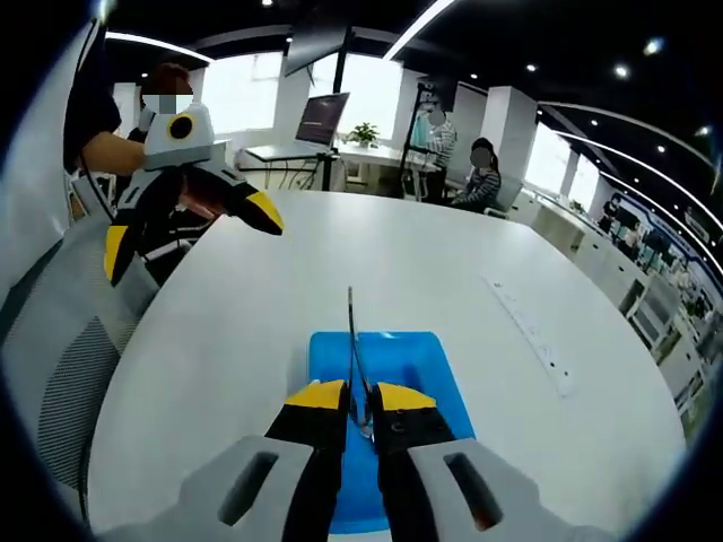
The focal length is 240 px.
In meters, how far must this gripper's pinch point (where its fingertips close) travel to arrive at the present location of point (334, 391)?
0.034

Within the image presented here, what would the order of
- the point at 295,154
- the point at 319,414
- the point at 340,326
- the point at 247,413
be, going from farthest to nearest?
the point at 295,154, the point at 340,326, the point at 247,413, the point at 319,414

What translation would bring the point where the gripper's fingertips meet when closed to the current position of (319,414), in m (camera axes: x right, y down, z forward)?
(-0.020, -0.012, -0.051)

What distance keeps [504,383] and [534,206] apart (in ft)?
10.162

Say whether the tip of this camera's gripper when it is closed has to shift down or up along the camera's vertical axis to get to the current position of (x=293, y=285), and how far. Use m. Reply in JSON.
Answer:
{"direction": "up", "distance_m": 0.049}

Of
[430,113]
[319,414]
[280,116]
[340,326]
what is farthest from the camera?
[280,116]

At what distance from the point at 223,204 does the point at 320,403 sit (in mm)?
204

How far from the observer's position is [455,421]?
159 millimetres

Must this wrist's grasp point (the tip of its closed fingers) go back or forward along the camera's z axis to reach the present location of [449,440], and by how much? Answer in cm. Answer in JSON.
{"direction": "back", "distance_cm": 6.7}

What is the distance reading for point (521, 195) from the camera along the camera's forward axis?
101.84 inches

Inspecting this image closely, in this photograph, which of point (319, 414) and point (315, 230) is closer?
point (319, 414)

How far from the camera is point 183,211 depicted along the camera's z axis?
74.2 cm

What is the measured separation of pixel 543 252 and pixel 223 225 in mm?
974

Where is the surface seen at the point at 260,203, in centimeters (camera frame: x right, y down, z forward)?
(-9.0, -6.3, 19.0)

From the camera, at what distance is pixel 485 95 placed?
3.262 metres

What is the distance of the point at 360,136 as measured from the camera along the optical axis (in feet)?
9.262

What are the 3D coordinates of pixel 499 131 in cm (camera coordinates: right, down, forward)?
(235.9, -248.4, 304.6)

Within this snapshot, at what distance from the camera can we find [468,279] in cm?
42.4

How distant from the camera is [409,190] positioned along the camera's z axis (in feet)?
7.617

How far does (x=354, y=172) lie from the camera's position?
11.437 feet

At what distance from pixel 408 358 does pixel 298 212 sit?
0.462 meters

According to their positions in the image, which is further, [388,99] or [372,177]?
[388,99]

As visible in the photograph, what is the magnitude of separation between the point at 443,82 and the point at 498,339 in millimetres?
1914

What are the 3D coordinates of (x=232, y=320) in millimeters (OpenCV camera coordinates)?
(-160, 54, 260)

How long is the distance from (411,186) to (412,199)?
0.132 meters

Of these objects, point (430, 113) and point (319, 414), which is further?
point (430, 113)

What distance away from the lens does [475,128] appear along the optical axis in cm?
363.7
